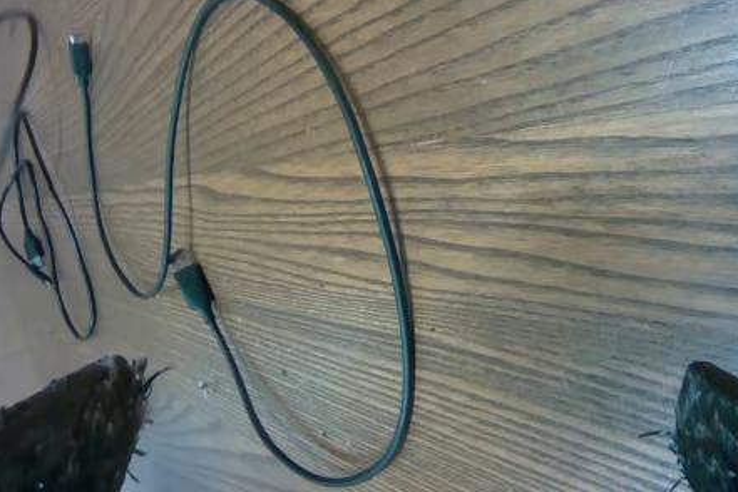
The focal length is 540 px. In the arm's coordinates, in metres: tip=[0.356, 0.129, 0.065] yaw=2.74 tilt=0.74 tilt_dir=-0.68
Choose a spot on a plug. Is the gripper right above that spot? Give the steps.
Plug: pixel (189, 275)
Spot straight below the gripper: (598, 267)
Offset right in the picture: about -0.247 m
Offset up in the picture: about -0.072 m
Picture right, in the arm's axes = (cos(yaw), sin(yaw)) = (cos(2.74), sin(2.74)) = (-0.920, 0.391)
Picture up, in the arm's axes = (-sin(yaw), cos(yaw)) = (-0.391, -0.920)
Move = offset right * picture right + offset up * picture up = -0.247 * (-0.920, 0.391) + (-0.072) * (-0.391, -0.920) = (0.255, -0.030) m
Goal = tip + move = (0.356, 0.129) + (0.255, -0.030) = (0.611, 0.099) m
Distance to move = sqrt(0.255^2 + (-0.030)^2) = 0.257 m
Lined up (within 0.02 m)? 0.257 >= 0.02, so no
